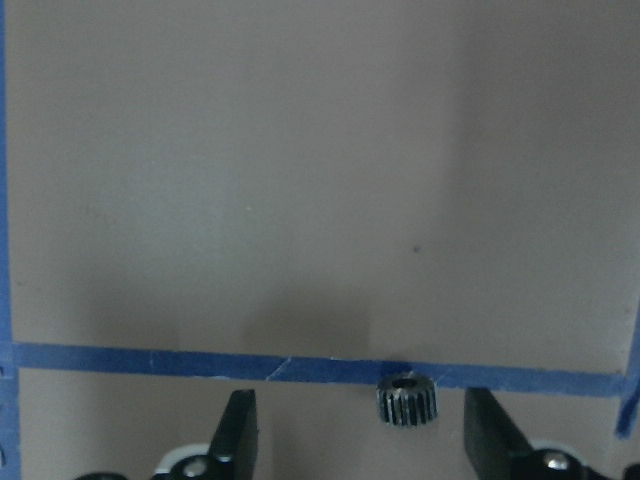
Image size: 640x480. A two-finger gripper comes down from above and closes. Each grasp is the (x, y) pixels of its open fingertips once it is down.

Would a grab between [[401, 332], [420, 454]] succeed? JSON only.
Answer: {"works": true}

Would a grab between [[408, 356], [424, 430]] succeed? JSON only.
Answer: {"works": true}

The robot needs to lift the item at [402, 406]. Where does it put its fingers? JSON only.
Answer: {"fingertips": [[405, 335], [412, 456]]}

